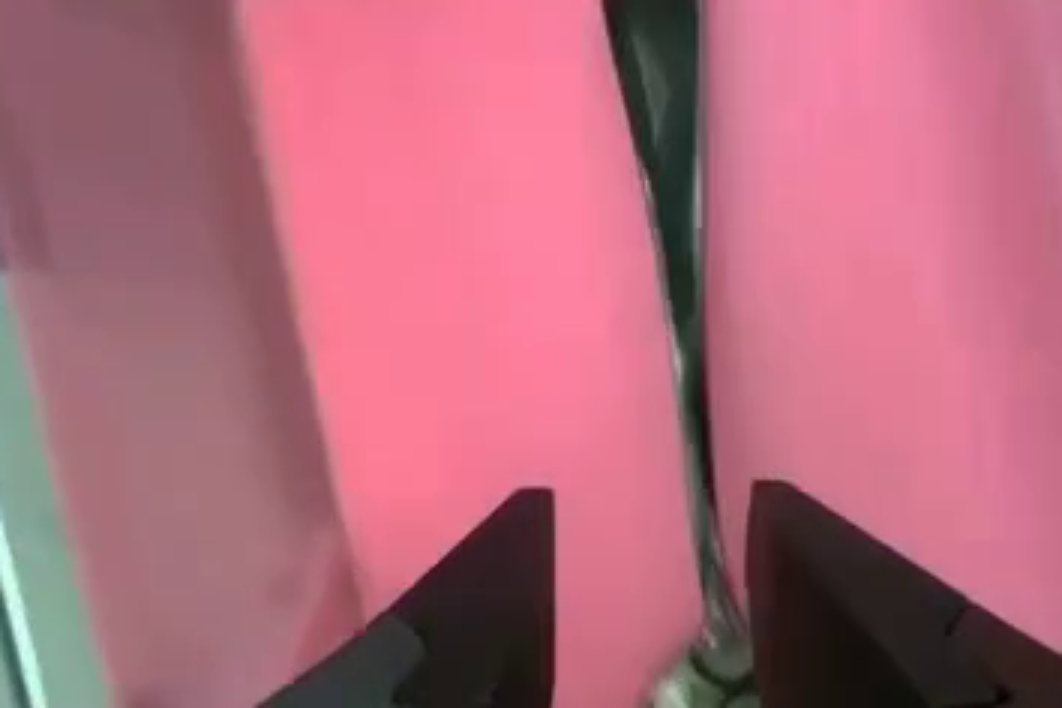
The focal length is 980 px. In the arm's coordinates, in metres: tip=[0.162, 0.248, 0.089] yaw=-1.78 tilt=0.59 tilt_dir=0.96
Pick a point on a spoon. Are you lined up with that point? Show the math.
Spoon: at (688, 367)
Going straight down, the gripper lands at: (839, 414)
Error right in the picture ~ -0.027 m
Error up in the picture ~ 0.008 m
Picture right, in the arm's axes = (cos(yaw), sin(yaw)) = (cos(-1.78), sin(-1.78)) = (-0.208, -0.978)
Picture up, in the arm's axes = (-sin(yaw), cos(yaw)) = (0.978, -0.208)
Move = error right * picture right + error up * picture up = -0.027 * (-0.208, -0.978) + 0.008 * (0.978, -0.208) = (0.013, 0.025) m
New position = tip + move = (0.162, 0.248) + (0.013, 0.025) = (0.175, 0.273) m
Length of the move = sqrt(0.013**2 + 0.025**2) = 0.028 m
Lined up (within 0.02 m)? 0.028 >= 0.02, so no
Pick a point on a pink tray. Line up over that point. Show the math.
Pink tray: at (955, 271)
Going straight down, the gripper lands at: (839, 414)
Error right in the picture ~ 0.018 m
Error up in the picture ~ 0.026 m
Picture right, in the arm's axes = (cos(yaw), sin(yaw)) = (cos(-1.78), sin(-1.78)) = (-0.208, -0.978)
Picture up, in the arm's axes = (-sin(yaw), cos(yaw)) = (0.978, -0.208)
Move = error right * picture right + error up * picture up = 0.018 * (-0.208, -0.978) + 0.026 * (0.978, -0.208) = (0.022, -0.023) m
New position = tip + move = (0.162, 0.248) + (0.022, -0.023) = (0.184, 0.225) m
Length of the move = sqrt(0.022**2 + (-0.023)**2) = 0.032 m
Lined up already (within 0.02 m)? 0.032 >= 0.02, so no
